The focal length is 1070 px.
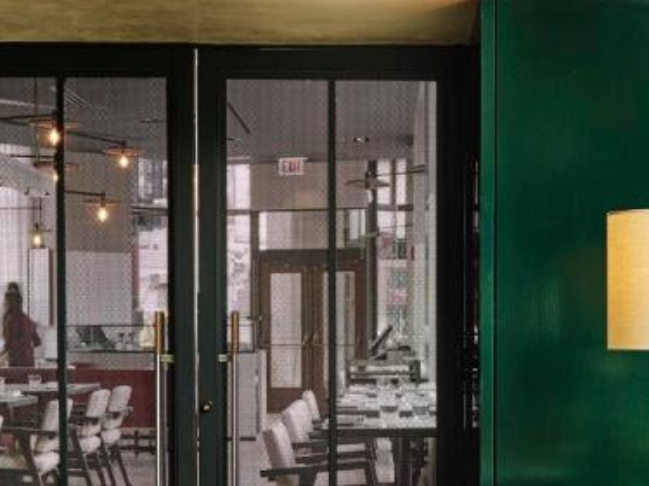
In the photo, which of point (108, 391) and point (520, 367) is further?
point (108, 391)

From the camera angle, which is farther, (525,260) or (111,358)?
(111,358)

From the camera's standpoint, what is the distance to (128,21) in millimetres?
3923

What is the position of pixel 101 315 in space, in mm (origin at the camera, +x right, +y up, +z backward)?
(-824, -280, -4111)

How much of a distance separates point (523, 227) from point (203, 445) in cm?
148

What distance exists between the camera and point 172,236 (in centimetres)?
411

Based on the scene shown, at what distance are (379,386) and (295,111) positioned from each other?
1.08 m

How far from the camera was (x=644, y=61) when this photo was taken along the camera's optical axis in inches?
138

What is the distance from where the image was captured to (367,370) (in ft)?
13.2

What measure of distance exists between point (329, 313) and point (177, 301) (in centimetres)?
57

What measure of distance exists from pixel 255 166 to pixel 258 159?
0.10 ft

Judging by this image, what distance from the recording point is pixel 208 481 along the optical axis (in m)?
4.03

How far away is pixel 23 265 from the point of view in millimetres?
4126

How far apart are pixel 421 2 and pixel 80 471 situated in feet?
6.92

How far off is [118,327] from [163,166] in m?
0.63

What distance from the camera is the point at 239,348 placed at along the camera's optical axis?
407cm

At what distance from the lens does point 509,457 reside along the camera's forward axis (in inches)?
135

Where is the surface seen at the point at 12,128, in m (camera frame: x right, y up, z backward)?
(-1.14, 0.41, -4.18)

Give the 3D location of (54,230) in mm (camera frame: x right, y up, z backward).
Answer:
(-986, 34, -4115)

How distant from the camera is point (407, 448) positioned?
400 cm
